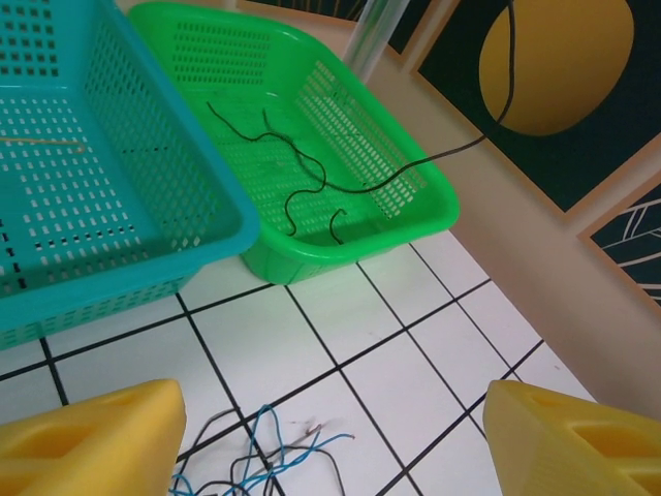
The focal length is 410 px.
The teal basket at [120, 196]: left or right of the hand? left
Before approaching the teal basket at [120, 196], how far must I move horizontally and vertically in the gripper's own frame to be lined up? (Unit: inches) 7.8 in left and 2.1 in down
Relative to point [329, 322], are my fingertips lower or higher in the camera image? lower
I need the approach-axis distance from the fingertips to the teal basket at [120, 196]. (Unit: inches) 11.6 in
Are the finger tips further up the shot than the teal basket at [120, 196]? no
